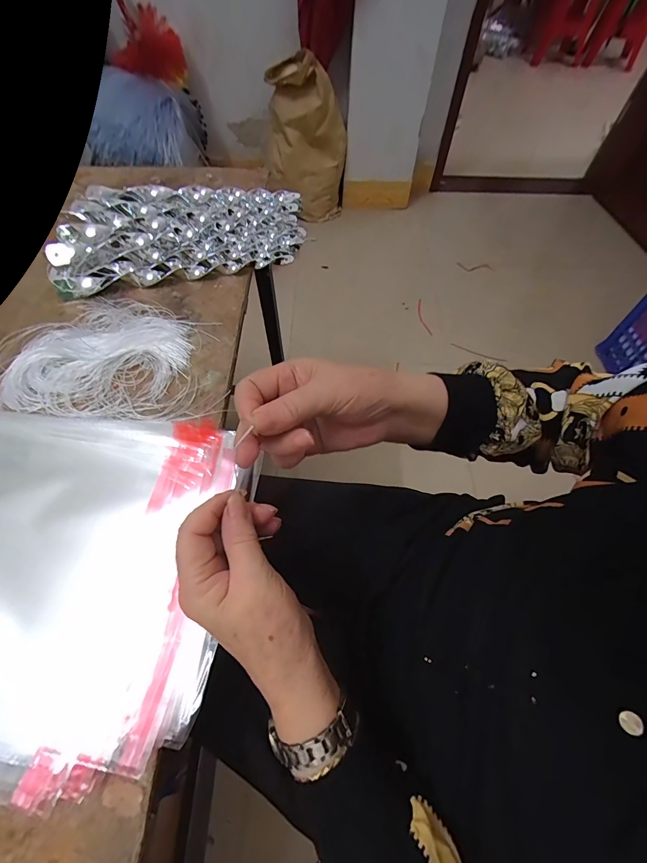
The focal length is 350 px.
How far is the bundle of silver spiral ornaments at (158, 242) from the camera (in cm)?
47.1
